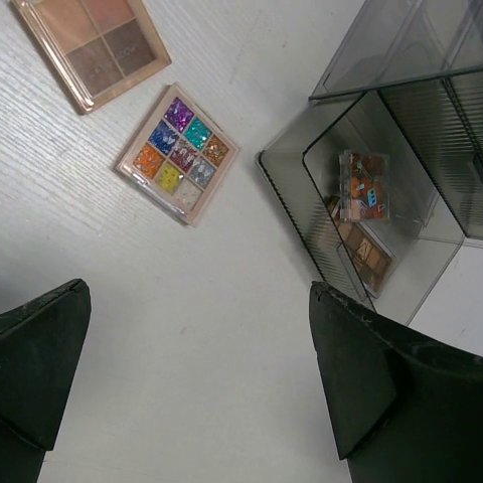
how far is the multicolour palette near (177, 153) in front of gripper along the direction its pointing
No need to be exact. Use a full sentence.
Looking down the gripper's axis, the fingertips are behind the multicolour palette near (177, 153) by 14 centimeters.
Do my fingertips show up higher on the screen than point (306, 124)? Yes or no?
No.
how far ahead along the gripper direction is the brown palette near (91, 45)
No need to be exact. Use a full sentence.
The fingertips would come level with the brown palette near (91, 45) after a forward move of 15 centimeters.
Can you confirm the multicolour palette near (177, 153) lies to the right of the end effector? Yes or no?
No
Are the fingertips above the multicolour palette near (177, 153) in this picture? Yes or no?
No.
